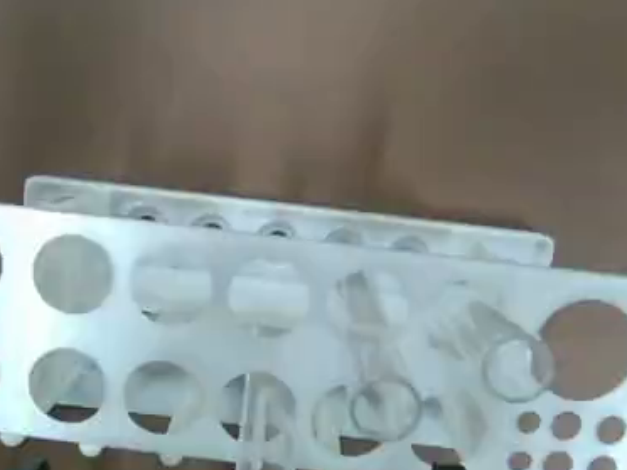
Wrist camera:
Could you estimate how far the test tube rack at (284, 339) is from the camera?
7.3 in

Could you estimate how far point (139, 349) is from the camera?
7.2 in

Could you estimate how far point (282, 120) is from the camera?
10.6 in

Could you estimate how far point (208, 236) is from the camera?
7.0 in

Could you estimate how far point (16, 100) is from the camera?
10.5 in

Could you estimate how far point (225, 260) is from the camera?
7.1 in

